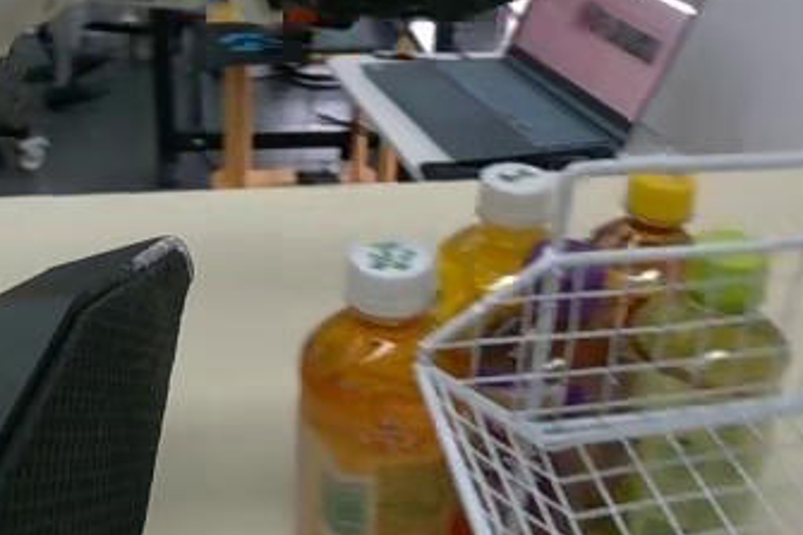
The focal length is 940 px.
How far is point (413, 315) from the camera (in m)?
0.33
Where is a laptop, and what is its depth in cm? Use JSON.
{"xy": [605, 29], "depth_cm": 124.8}
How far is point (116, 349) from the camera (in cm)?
7.9
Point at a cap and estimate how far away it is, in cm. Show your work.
Pixel: (391, 277)
Endpoints: (346, 280), (435, 280)
Size in the image = 435 - 346 = 89 px
Physical size ≈ 3.1 cm
Depth = focal length × physical size / size in the image = 940 × 3.1 / 89 = 32.7 cm
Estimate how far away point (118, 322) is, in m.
0.08
